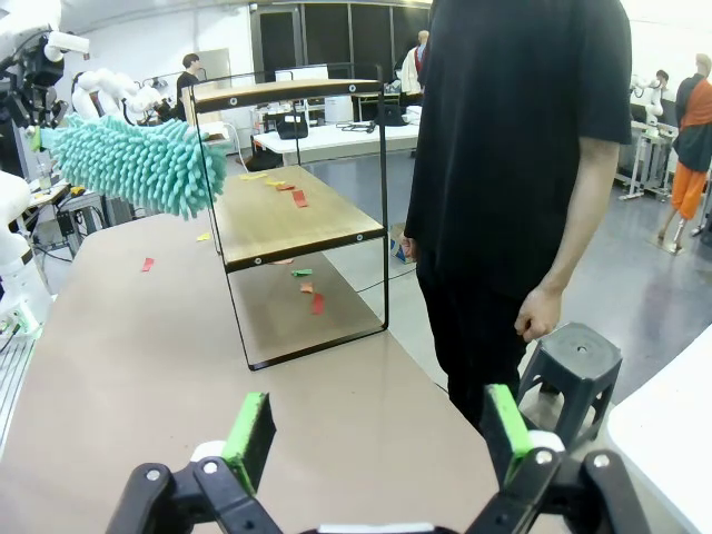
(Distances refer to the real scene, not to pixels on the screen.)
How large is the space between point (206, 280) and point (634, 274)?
2635mm

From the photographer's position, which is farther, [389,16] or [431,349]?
[389,16]

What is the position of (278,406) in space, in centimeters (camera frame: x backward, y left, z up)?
(-46.4, 9.4, -15.4)

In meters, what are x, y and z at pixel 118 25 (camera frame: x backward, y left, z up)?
(-4.159, 3.399, 3.641)

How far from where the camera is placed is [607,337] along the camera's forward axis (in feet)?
5.780

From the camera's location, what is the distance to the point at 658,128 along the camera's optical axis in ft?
10.782

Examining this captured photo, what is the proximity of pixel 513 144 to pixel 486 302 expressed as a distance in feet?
0.937

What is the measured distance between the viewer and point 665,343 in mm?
1660

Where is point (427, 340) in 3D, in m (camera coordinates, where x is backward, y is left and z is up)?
(-1.843, -0.334, -0.287)

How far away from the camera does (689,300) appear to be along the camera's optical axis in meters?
1.940

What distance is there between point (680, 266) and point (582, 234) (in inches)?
108.19

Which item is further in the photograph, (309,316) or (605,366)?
(605,366)

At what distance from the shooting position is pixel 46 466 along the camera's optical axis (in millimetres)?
354

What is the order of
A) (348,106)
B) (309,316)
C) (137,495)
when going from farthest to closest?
(348,106) → (309,316) → (137,495)

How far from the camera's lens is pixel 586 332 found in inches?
45.95

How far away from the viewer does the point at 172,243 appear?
0.909m

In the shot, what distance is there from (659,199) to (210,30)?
255.07 inches

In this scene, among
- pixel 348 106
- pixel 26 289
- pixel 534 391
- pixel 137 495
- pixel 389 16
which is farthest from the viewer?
pixel 389 16

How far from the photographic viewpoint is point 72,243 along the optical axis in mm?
1999

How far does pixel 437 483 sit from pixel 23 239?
1.082 meters

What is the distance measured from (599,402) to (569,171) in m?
0.956

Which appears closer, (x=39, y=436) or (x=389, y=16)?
(x=39, y=436)

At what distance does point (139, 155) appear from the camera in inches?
16.45
